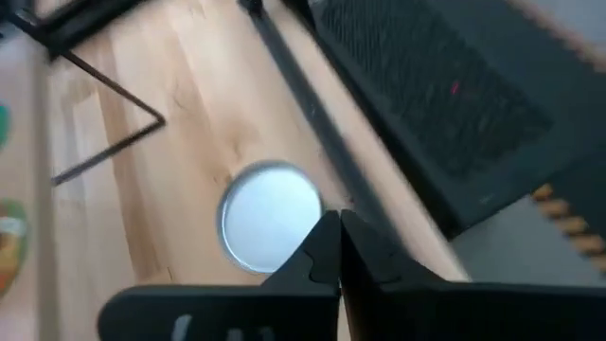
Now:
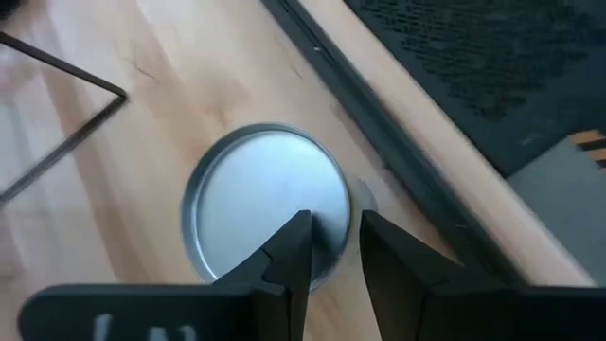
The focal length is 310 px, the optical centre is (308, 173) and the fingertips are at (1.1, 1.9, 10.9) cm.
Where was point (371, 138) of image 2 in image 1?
[344, 179]
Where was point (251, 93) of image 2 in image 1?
[262, 134]
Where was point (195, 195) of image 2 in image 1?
[223, 210]
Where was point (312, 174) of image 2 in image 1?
[303, 204]
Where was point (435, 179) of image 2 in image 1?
[380, 213]
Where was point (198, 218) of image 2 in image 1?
[225, 227]
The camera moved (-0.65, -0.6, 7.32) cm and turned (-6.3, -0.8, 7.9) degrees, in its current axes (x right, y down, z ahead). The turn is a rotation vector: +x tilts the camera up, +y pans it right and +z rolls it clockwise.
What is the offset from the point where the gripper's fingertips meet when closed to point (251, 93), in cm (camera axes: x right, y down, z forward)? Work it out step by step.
Match in image 1: (262, 134)
Lens distortion: small
With the camera's turn undone = (262, 134) rotated by (6.3, 0.8, -7.9) degrees = (258, 106)
Parallax in y = 106 - 93 = 13 px
Pixels from centre = 106 - 173 = -67 px
Depth = (focal length * move down - pixels from centre * move ahead) / parallax = (310 * (-0.6) - (-67) * 7.32) / 13 = (-186 - (-490.44)) / 13 = 304.44 / 13 = 23.4 cm
Right of the camera = (x - centre x) * depth / focal length = (251 - 308) * 23.4 / 310 = -4.3 cm
Down from the camera = (y - centre y) * depth / focal length = (93 - 173) * 23.4 / 310 = -6.0 cm
From the fingertips = (right, down, depth) - fingertips = (-4.3, -6.0, 23.4) - (1.1, 1.9, 10.9) = (-5.4, -7.9, 12.5) cm
Between the fingers? no
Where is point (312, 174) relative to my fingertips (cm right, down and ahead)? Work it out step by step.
Match in image 1: (303, 204)
Lens distortion: small
With the camera's turn undone = (303, 204) rotated by (6.3, 0.8, -7.9) degrees = (309, 170)
Parallax in y = 170 - 174 = -4 px, too small to triangulate
Depth ≈ 11.2 cm
Right of the camera = (x - centre x) * depth / focal length = (312 - 308) * 11.2 / 310 = 0.1 cm
Down from the camera = (y - centre y) * depth / focal length = (174 - 173) * 11.2 / 310 = 0.0 cm
From the fingertips = (right, down, depth) - fingertips = (0.1, 0.0, 11.2) - (1.1, 1.9, 10.9) = (-1.0, -1.9, 0.3) cm
Between the fingers? maybe
